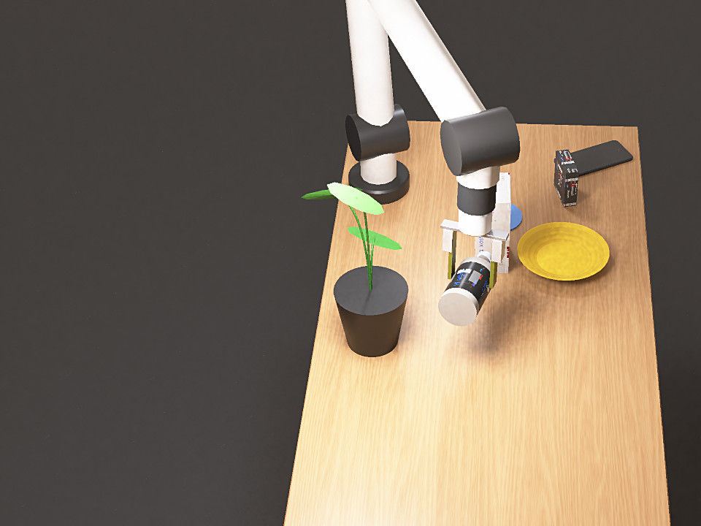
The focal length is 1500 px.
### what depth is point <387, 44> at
9.5 feet

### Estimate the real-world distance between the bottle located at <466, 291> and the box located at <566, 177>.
1.6 feet

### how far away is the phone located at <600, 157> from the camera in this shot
10.2 feet

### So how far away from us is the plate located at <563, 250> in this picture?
9.5 feet

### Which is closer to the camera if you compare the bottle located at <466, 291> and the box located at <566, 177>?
the bottle

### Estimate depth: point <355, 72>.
9.5 feet

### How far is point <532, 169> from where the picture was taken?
10.2 feet

